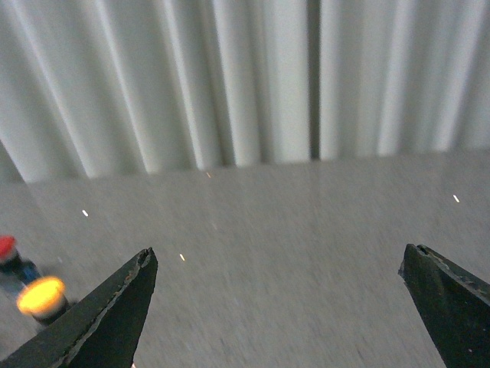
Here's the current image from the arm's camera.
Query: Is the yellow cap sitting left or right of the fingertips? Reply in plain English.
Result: Confirmed: left.
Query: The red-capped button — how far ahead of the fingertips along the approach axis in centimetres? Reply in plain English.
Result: Close to 20.3 cm.
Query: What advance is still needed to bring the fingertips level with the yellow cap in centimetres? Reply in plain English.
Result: 11.6 cm from the fingertips.
